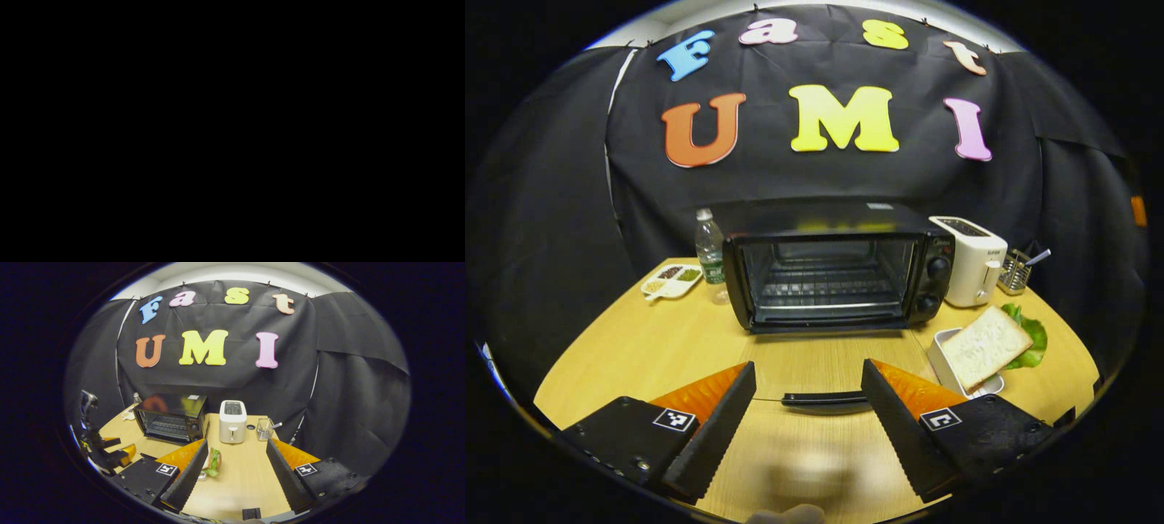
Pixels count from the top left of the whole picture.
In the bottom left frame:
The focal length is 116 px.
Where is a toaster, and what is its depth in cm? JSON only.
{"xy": [233, 417], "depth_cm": 49.4}
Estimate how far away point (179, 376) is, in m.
0.80
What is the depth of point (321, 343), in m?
0.65
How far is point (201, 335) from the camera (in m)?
0.71
